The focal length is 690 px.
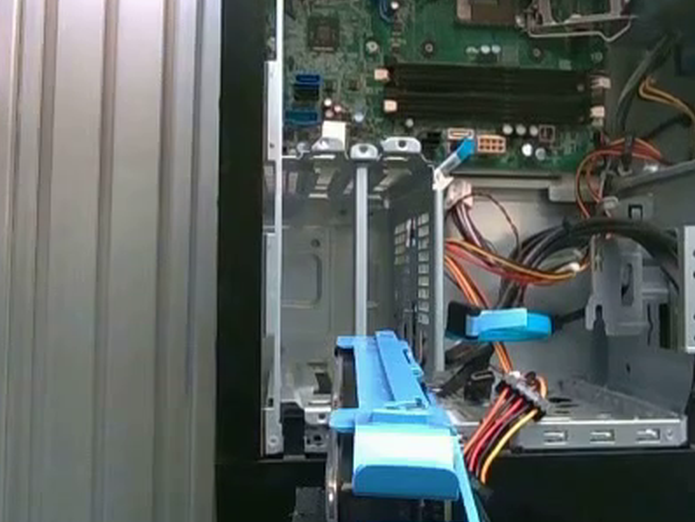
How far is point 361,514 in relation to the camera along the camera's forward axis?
11.9 cm

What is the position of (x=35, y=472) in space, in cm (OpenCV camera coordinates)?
(-20.4, 13.8, 45.4)

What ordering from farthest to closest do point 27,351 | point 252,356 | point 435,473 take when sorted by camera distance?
point 27,351 > point 252,356 > point 435,473

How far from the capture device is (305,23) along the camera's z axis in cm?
45.6

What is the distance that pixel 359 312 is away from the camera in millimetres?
329

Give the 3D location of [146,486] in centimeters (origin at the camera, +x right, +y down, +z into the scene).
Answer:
(-13.3, 14.9, 46.0)

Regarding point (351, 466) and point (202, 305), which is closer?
point (351, 466)

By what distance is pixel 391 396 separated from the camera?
14.9cm

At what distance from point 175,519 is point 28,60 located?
12.66 inches

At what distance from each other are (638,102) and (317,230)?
0.783 feet

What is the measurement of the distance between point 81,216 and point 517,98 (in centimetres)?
30.2

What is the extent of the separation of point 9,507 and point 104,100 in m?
0.27

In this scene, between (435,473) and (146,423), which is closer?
(435,473)

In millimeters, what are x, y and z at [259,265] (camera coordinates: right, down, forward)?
(-37, 2, 295)

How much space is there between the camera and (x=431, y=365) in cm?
33.2

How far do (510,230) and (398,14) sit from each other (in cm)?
16.5

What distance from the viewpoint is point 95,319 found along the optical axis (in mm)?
460

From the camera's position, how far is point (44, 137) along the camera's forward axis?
0.46 m

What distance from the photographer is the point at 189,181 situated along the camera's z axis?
0.47m

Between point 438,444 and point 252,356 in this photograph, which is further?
point 252,356

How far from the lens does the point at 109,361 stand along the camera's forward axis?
46.0 cm

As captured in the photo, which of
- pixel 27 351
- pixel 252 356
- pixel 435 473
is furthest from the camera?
pixel 27 351

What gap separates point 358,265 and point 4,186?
10.71 inches
